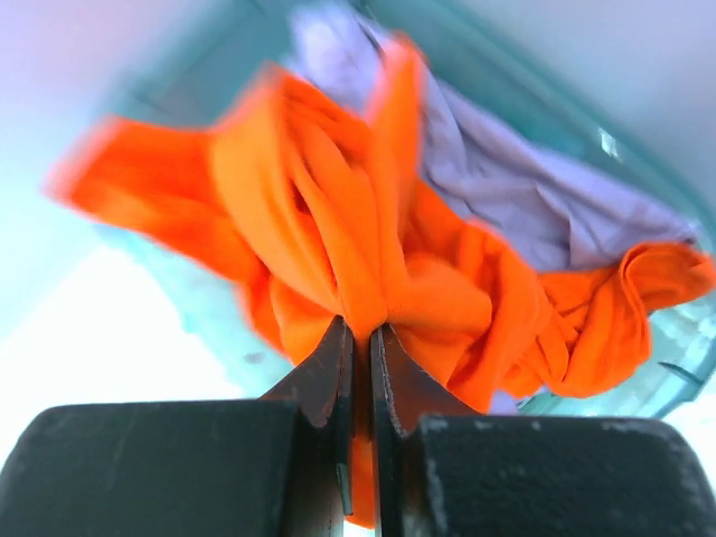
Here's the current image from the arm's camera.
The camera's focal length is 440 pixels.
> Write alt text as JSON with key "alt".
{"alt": "Black gripper fingers holding crumpled orange fabric over a greenish bin with lavender fabric inside"}
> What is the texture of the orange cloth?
Smooth but wrinkled, with folds
> Looking at this photo, is the point at (297,264) farther from the camera than the lavender shirt near (526,190)?
Nope
> how far apart the orange shirt near (337,224) and the lavender shirt near (526,190)
Report lengths in mm.
194mm
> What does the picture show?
A dark two-fingered gripper pinches a bunched-up orange cloth above a greenish bin that also holds a lavender cloth.
> Quick one: the orange shirt near (337,224) or the point at (602,144), which is farther out from the camera?
The point at (602,144) sits farther back.
